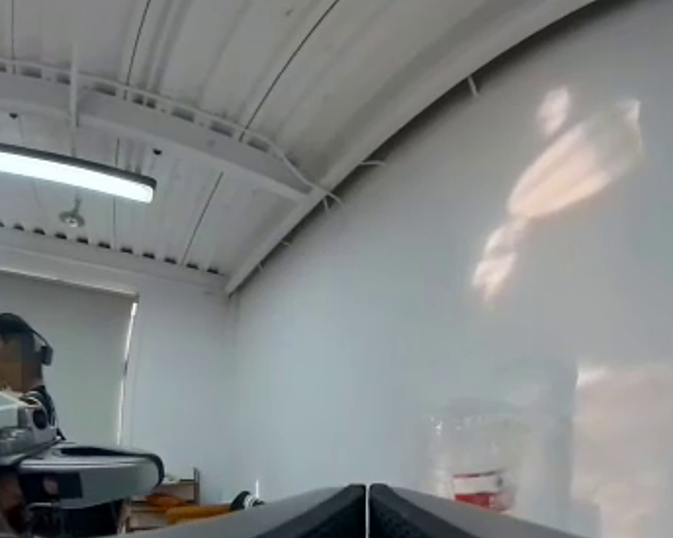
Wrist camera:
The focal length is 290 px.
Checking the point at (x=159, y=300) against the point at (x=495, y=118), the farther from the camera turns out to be the point at (x=159, y=300).
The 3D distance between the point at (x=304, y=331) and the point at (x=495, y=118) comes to one hundred fifty-eight centimetres.
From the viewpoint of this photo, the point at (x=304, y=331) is one hundred ninety-two centimetres away.
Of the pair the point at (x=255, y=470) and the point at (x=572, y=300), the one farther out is the point at (x=255, y=470).
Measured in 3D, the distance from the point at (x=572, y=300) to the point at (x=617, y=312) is thirteen centimetres.
